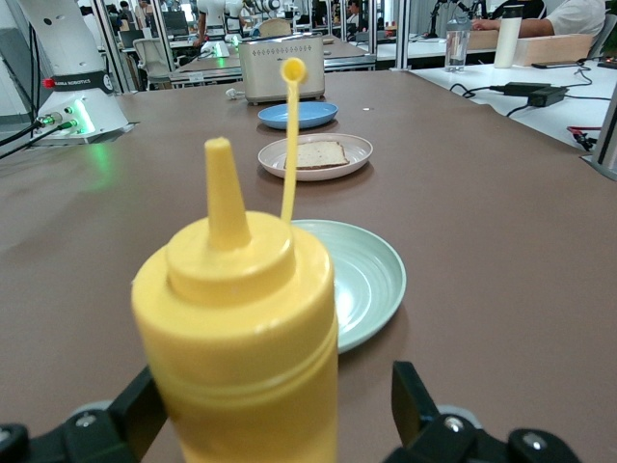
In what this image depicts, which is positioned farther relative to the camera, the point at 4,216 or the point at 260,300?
the point at 4,216

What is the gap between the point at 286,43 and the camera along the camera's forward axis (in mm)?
1050

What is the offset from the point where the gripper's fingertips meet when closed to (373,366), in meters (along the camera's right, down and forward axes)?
(0.058, 0.040, 0.115)

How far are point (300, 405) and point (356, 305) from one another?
0.727ft

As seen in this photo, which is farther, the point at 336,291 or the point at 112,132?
the point at 112,132

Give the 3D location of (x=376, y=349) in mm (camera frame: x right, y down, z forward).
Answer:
(51, 91, 291)

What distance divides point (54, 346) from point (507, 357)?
0.372 metres

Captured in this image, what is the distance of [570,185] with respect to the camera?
511 mm

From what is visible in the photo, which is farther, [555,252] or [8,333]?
[555,252]

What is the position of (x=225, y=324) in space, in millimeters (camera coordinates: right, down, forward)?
(-21, 23, 92)

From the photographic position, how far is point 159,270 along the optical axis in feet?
0.348

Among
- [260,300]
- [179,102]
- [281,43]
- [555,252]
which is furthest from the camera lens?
[179,102]

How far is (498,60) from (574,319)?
4.845 ft

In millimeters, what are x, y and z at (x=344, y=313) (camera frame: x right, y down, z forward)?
(29, 69, 321)

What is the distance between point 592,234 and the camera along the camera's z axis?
40.5 centimetres

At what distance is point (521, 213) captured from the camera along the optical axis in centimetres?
45.6

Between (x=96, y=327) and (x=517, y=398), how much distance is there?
0.346m

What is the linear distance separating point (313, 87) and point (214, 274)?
1.115 meters

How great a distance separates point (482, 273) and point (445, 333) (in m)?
0.094

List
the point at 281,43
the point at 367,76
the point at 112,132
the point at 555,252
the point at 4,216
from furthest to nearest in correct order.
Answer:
the point at 367,76, the point at 281,43, the point at 112,132, the point at 4,216, the point at 555,252

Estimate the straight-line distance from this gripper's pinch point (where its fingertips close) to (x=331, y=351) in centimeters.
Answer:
5.6

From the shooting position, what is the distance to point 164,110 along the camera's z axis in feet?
3.889

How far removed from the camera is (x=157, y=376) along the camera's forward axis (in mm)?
105

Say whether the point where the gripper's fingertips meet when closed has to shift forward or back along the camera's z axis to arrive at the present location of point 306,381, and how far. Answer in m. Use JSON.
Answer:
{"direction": "back", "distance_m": 0.056}

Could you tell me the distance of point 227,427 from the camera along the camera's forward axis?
10.6cm

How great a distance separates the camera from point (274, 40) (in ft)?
3.425

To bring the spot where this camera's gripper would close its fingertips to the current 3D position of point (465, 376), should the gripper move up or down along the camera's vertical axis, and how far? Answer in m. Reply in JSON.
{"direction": "down", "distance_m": 0.043}
